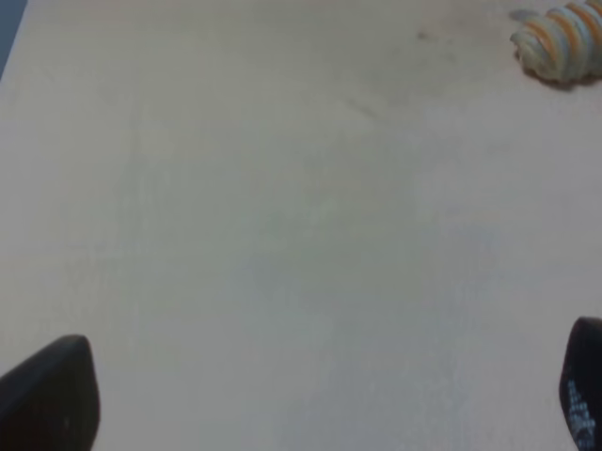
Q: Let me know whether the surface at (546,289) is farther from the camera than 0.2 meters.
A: Yes.
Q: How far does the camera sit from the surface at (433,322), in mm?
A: 360 millimeters.
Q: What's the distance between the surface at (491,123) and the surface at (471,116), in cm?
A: 1.6 centimeters.
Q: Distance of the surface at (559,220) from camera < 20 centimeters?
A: No.
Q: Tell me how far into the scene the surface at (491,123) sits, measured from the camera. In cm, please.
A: 44.5 centimeters.
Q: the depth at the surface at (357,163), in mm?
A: 428 millimeters.
